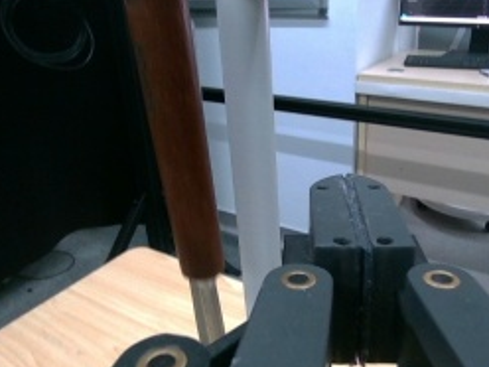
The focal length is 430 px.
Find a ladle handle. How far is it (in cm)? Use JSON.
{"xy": [172, 115], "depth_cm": 13.6}
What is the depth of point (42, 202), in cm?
150.6
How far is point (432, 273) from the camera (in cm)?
7.3
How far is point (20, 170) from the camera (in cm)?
141.1
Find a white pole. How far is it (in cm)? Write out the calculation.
Pixel: (249, 125)
Endpoints: (227, 130), (274, 128)
Apparent size = sqrt((274 - 227)^2 + (130 - 128)^2) = 47 px
Real size: about 1.9 cm
Depth = focal length * real size / apparent size = 430 * 1.9 / 47 = 17.4 cm
